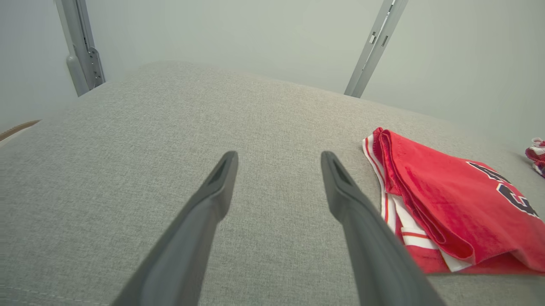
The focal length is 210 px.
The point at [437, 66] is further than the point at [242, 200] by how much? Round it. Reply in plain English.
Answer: 0.55 m, approximately.
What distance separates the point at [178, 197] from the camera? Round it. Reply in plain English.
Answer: Estimated at 0.20 m.
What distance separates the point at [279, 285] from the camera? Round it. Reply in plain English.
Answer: Estimated at 0.17 m.
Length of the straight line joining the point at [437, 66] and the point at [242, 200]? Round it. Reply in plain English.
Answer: 0.93 m or so.
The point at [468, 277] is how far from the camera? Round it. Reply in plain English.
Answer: Roughly 0.20 m.
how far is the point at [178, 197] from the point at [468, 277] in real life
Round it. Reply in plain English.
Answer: Approximately 0.31 m.
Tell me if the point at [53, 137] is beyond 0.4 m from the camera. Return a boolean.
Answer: False
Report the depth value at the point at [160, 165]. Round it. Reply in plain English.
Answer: Roughly 0.22 m from the viewpoint.
